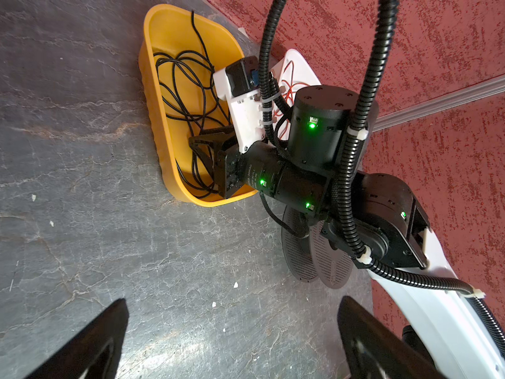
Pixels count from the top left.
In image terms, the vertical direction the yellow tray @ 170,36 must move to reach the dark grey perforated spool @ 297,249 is down.
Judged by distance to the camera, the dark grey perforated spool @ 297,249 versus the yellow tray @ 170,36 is farther.
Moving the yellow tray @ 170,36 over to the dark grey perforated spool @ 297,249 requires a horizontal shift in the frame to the right.
